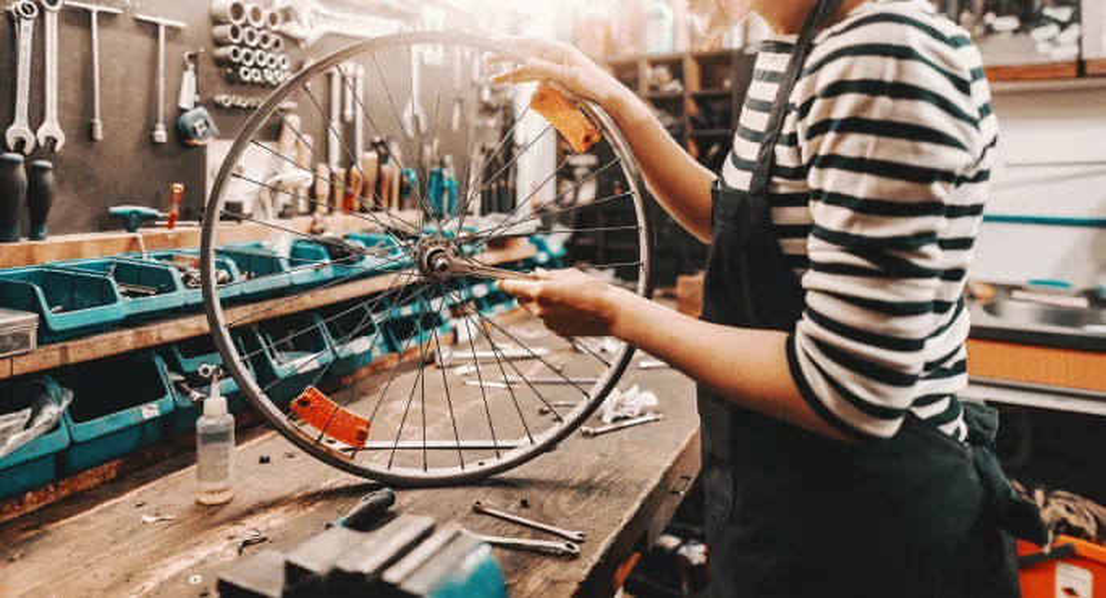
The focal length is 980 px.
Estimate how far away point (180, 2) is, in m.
1.690
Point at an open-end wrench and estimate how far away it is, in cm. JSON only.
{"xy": [526, 521], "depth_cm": 112.3}
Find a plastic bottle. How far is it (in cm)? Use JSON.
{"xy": [215, 451], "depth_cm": 119.4}
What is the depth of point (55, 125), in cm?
147.3
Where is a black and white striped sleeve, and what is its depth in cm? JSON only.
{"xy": [878, 214], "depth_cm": 76.9}
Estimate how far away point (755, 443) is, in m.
0.941
